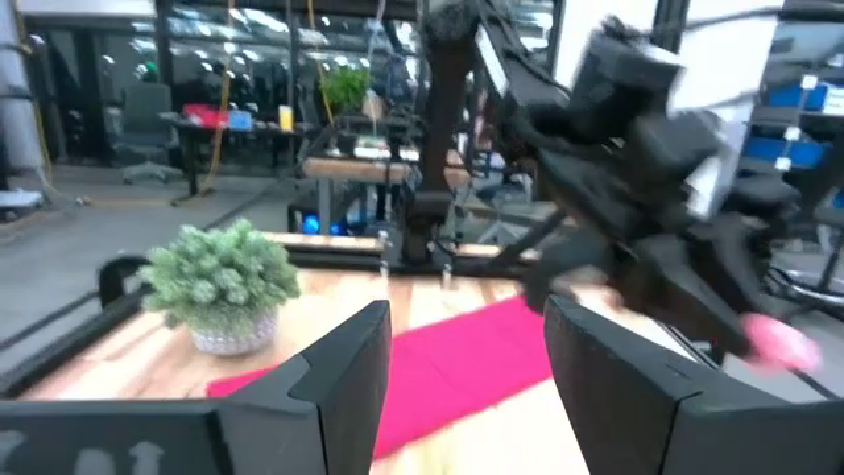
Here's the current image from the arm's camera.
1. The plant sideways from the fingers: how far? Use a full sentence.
The left/right displacement of the plant relative to the tool tip is 21.7cm left.
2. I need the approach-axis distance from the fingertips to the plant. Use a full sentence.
The gripper's remaining advance to be level with the plant is 28.8cm.
